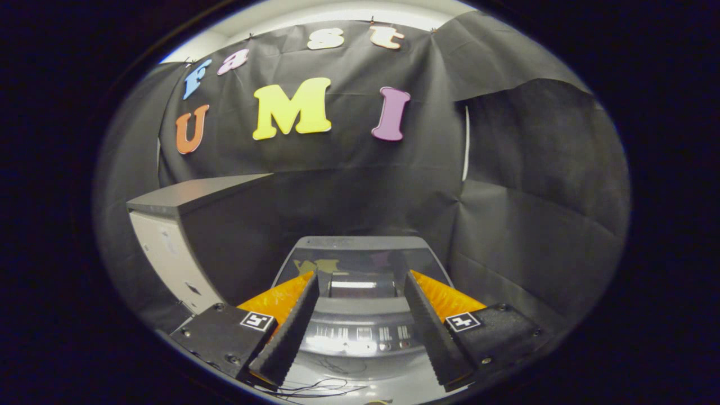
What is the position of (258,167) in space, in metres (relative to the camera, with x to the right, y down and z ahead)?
(-0.457, -0.180, 0.665)

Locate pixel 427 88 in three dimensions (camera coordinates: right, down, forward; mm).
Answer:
(276, -595, 605)

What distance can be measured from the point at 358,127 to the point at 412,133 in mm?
217

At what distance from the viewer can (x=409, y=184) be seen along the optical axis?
742mm

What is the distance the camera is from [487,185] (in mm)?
609

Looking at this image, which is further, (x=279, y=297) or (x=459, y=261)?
(x=459, y=261)

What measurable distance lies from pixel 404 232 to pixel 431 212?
15.9cm

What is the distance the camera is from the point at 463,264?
697mm

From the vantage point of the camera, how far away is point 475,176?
0.68 metres

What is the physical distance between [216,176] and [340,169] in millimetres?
636

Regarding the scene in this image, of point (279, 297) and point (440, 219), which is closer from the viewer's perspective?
point (279, 297)

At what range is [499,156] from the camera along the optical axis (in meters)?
0.54

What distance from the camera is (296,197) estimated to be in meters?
0.72

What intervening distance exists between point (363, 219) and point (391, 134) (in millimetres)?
428

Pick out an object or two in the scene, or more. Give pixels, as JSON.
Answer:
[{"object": "grey top-loading washing machine", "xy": [360, 325]}]

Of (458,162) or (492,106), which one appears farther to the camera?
(458,162)

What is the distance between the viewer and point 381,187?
74.0 cm

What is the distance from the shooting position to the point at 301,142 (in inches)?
25.43
